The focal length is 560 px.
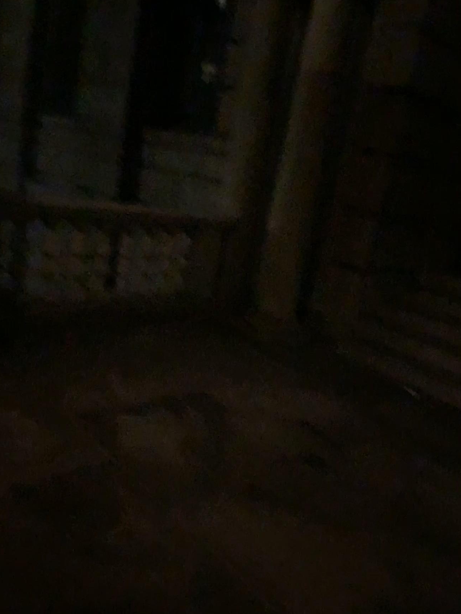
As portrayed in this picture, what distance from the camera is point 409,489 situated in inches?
118

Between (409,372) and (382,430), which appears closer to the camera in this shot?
(382,430)

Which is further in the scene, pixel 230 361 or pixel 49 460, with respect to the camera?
pixel 230 361

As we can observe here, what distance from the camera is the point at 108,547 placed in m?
2.15

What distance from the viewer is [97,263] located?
4.62 meters

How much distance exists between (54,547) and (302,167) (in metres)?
3.66

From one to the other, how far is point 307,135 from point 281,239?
902 mm

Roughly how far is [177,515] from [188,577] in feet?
1.21

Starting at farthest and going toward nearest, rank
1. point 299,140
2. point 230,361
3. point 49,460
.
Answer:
point 299,140
point 230,361
point 49,460

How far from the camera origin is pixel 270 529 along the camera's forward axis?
2454mm

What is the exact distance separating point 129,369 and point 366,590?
2.25 m

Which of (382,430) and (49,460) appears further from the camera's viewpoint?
(382,430)

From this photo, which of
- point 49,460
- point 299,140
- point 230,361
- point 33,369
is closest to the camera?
point 49,460

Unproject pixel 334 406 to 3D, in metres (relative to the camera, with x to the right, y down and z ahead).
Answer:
(0.72, 0.70, 3.93)

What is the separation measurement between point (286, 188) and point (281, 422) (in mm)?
2221

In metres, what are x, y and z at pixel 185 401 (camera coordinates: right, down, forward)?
(-0.29, 0.60, 3.60)

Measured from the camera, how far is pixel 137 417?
10.7 ft

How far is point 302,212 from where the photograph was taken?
490 centimetres

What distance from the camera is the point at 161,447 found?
2.98 metres

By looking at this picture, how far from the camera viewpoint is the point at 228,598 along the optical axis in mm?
2008

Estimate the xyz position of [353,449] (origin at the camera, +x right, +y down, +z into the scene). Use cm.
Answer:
(72, 84, 334)

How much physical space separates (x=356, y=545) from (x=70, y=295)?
297 cm

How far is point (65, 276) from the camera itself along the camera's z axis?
444 centimetres
